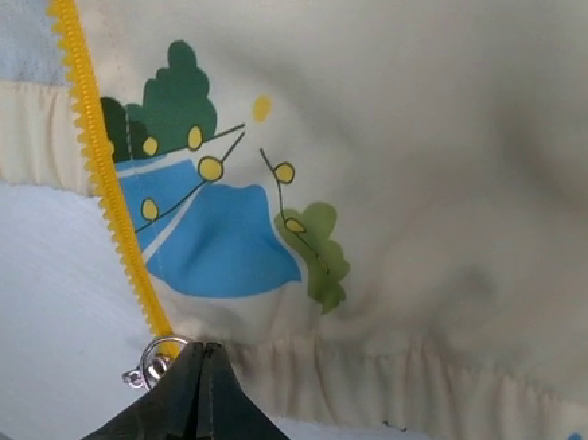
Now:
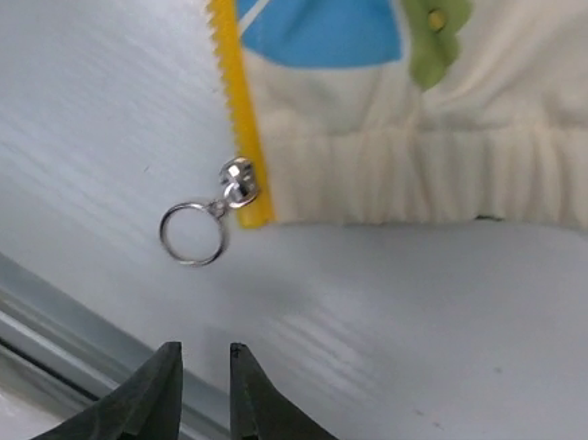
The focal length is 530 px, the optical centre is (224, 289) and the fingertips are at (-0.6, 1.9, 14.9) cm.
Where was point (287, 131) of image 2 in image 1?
[200, 335]
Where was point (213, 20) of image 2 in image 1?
[119, 248]
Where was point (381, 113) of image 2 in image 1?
[286, 325]
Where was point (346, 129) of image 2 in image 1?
[251, 344]
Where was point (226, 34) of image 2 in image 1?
[133, 259]
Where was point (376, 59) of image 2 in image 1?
[273, 285]
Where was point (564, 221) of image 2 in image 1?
out of view
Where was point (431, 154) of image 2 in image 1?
[330, 370]
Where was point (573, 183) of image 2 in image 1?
[464, 416]
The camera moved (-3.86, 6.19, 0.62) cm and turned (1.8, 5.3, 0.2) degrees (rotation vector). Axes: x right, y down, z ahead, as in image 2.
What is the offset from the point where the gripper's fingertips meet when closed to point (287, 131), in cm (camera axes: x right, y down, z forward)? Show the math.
Match in image 1: (200, 335)
Lens distortion: small
With the camera's turn undone = (200, 335) rotated by (-1.8, -5.3, -0.2) degrees = (151, 352)
Shift in y = 352 - 131 = 221 px
Pixels from centre = 352 - 289 = 63 px
Depth = (focal length * move down - pixels from centre * move ahead) / shift = (530 * 6.19 - 63 * 0.62) / 221 = (3280.7 - 39.06) / 221 = 3241.64 / 221 = 14.7 cm
Right of the camera = (x - centre x) * depth / focal length = (287 - 224) * 14.7 / 530 = 1.7 cm
Down from the camera = (y - centre y) * depth / focal length = (131 - 289) * 14.7 / 530 = -4.4 cm
Offset = (right, down, depth) - fingertips = (1.7, -4.4, 14.7) - (-0.6, 1.9, 14.9) = (2.3, -6.3, -0.2) cm
Between the fingers? no
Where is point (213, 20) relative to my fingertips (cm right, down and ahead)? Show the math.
Match in image 1: (119, 248)
Lens distortion: small
With the camera's turn undone = (119, 248) rotated by (-1.8, -5.3, -0.2) degrees = (67, 264)
Shift in y = 264 - 20 = 244 px
Pixels from centre = 264 - 289 = -25 px
Depth = (focal length * move down - pixels from centre * move ahead) / shift = (530 * 6.19 - (-25) * 0.62) / 244 = (3280.7 - (-15.5)) / 244 = 3296.2 / 244 = 13.5 cm
Right of the camera = (x - centre x) * depth / focal length = (213 - 224) * 13.5 / 530 = -0.3 cm
Down from the camera = (y - centre y) * depth / focal length = (20 - 289) * 13.5 / 530 = -6.9 cm
Offset = (right, down, depth) - fingertips = (-0.3, -6.9, 13.5) - (-0.6, 1.9, 14.9) = (0.3, -8.8, -1.4) cm
Between the fingers? no
